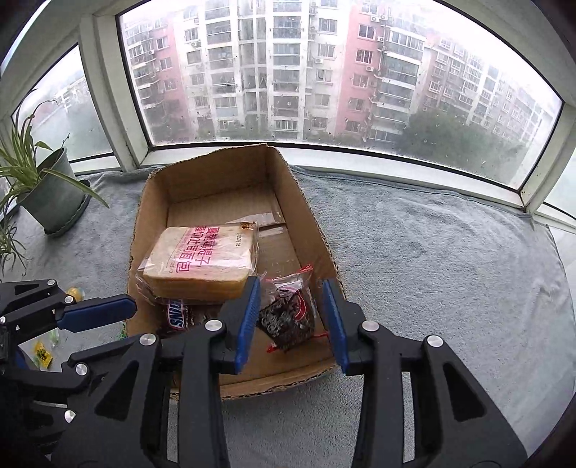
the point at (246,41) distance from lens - 215mm
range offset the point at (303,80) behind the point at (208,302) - 79mm
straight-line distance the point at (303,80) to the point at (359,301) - 289mm
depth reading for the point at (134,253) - 172mm
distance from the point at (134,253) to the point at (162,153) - 255mm
